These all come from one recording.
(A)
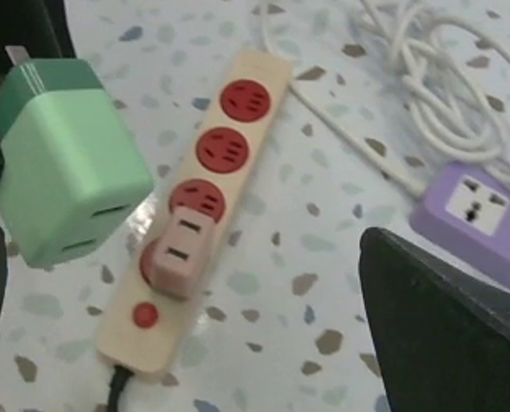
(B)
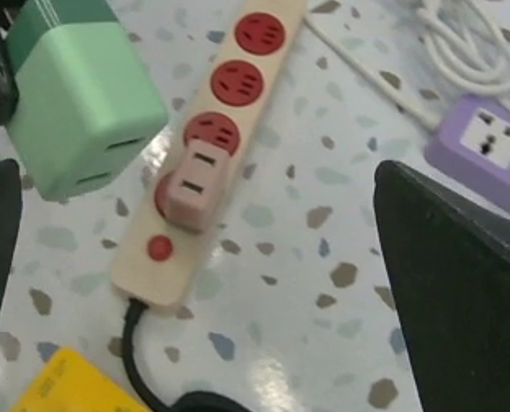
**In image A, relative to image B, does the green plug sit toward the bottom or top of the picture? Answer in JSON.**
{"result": "bottom"}

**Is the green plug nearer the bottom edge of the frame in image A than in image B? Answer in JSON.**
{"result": "yes"}

